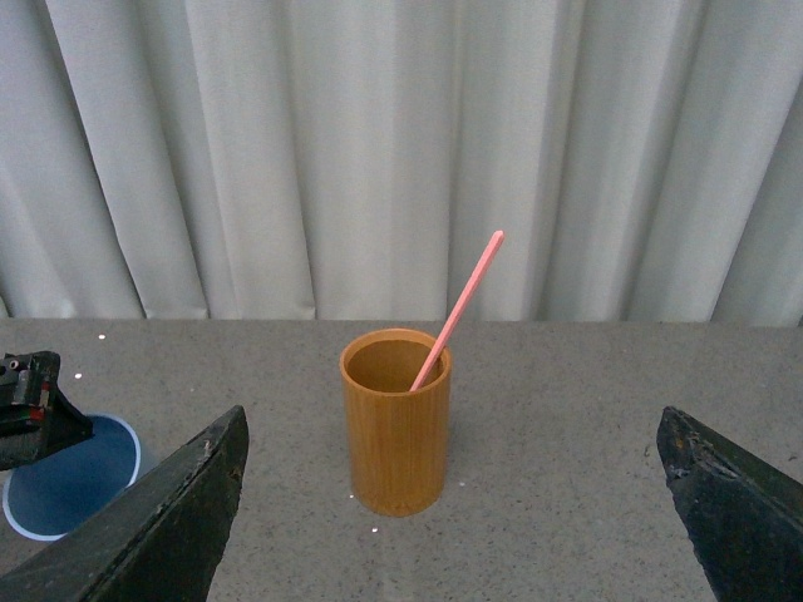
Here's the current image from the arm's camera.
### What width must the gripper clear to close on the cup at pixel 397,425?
7.5cm

